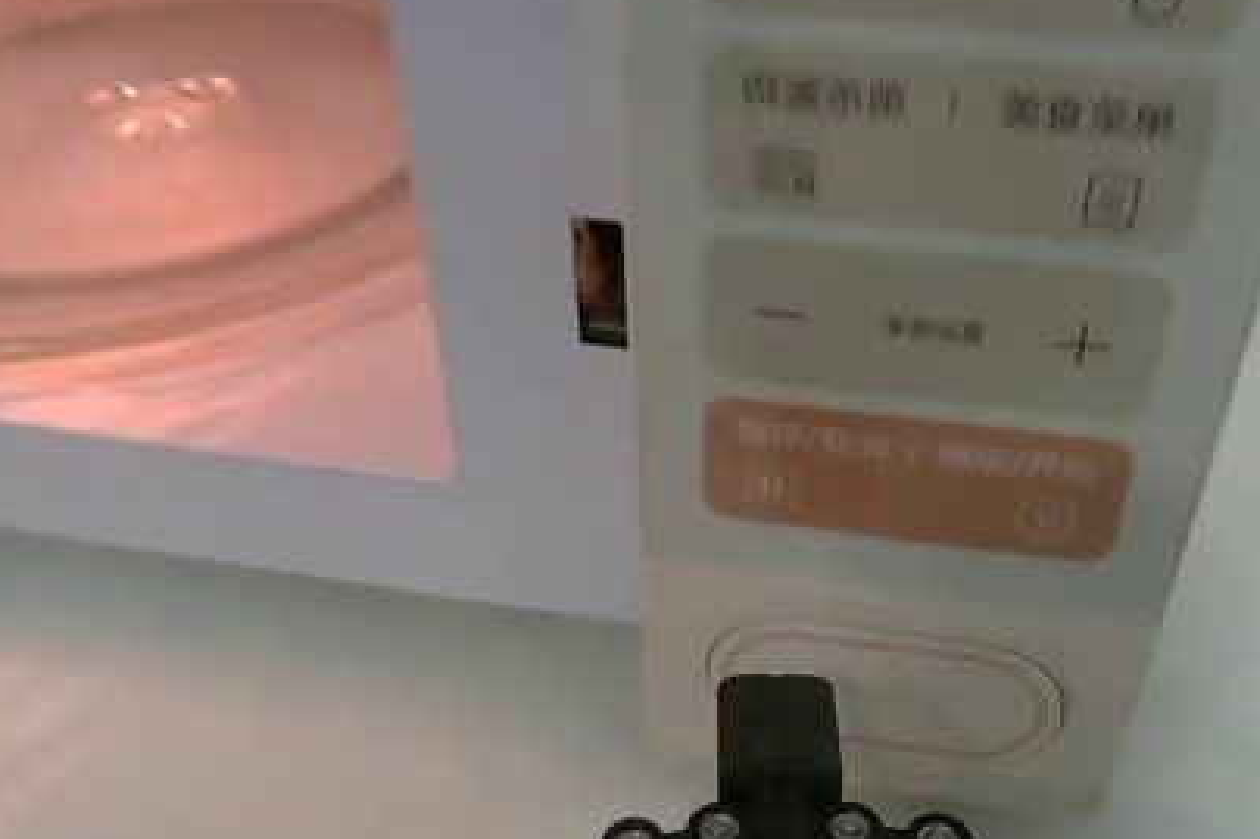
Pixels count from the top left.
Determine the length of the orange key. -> Approximately 5.7 centimeters.
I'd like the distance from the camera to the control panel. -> Approximately 14.2 centimeters.
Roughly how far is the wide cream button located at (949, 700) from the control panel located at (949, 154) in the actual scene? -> Approximately 9.7 centimeters.
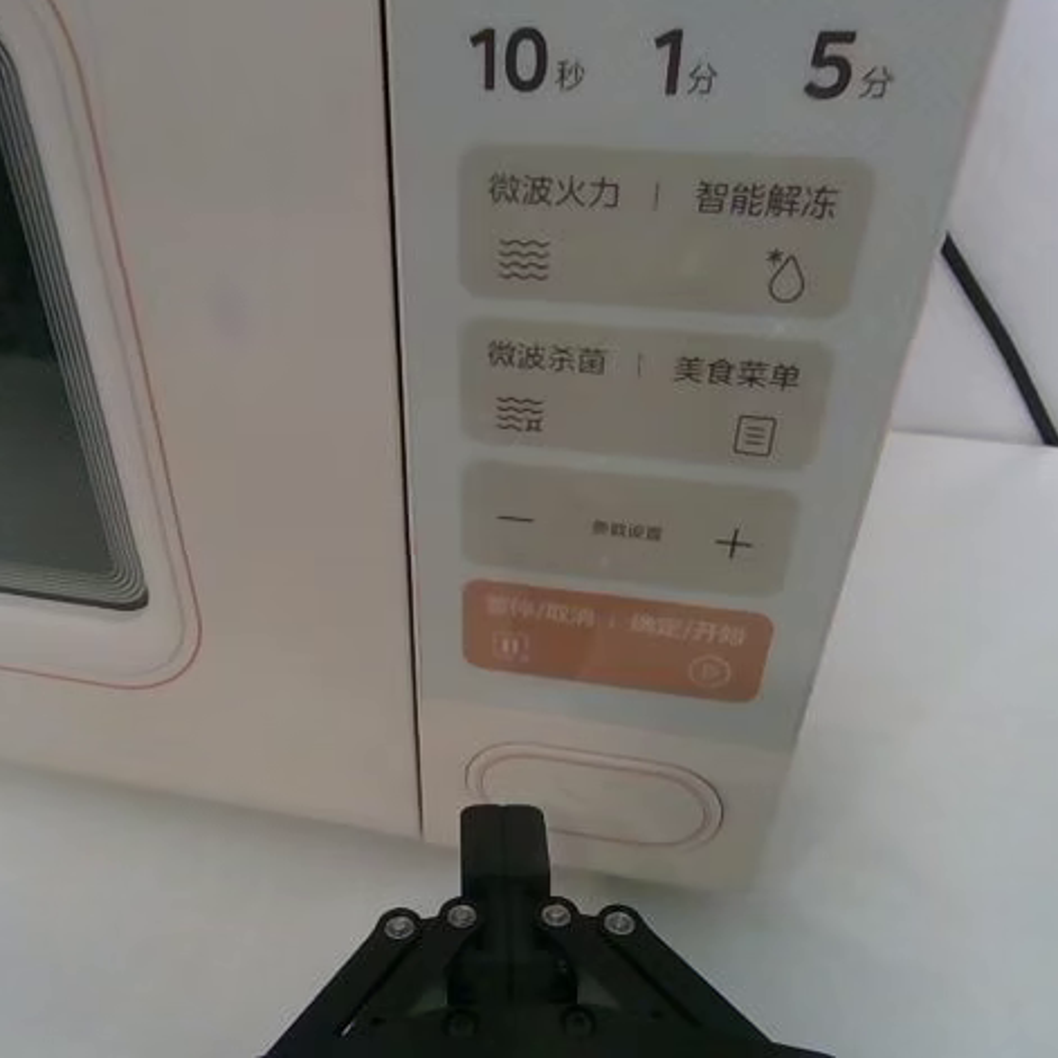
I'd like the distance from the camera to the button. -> Approximately 19.5 centimeters.
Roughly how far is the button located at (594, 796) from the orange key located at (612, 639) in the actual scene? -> Approximately 4.6 centimeters.
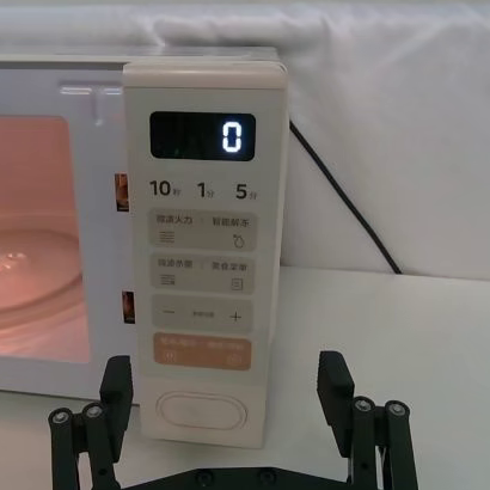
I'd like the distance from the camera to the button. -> Approximately 29.2 centimeters.
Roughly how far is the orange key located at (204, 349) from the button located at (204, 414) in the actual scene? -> Approximately 4.9 centimeters.
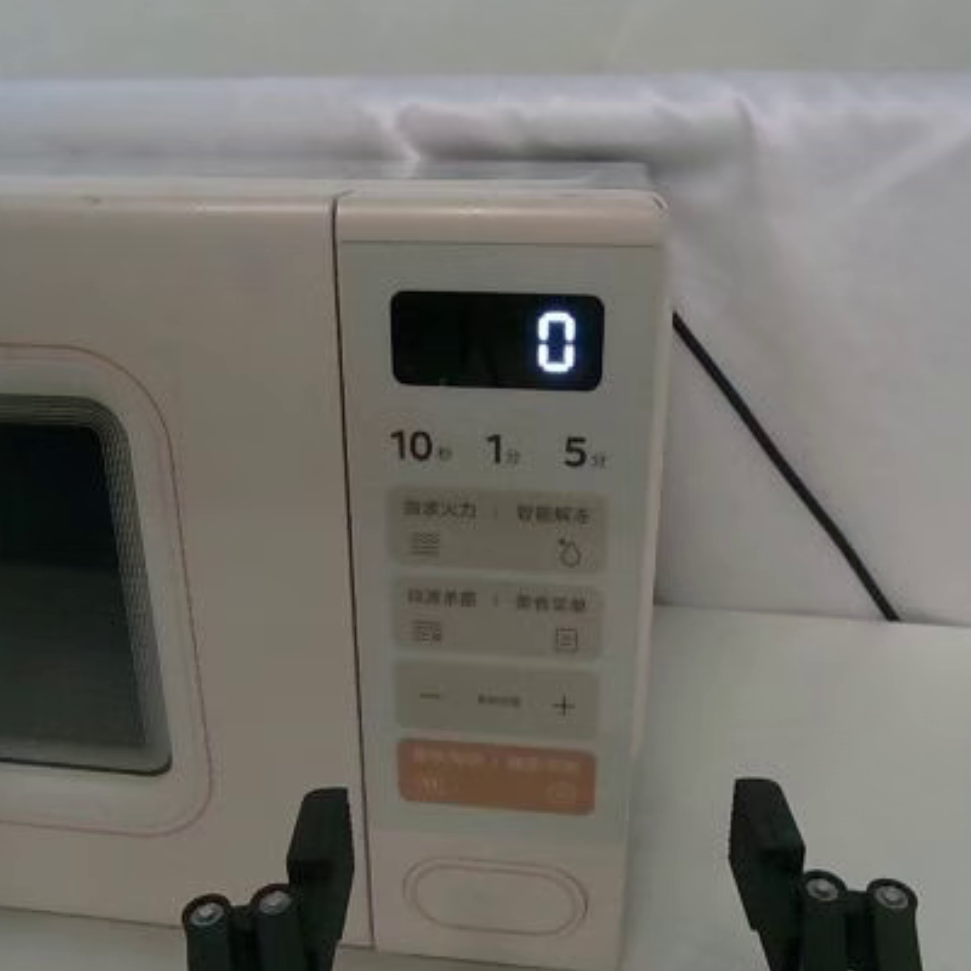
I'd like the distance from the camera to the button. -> Approximately 29.2 centimeters.
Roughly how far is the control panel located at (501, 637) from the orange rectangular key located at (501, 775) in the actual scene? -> Approximately 4.5 centimeters.
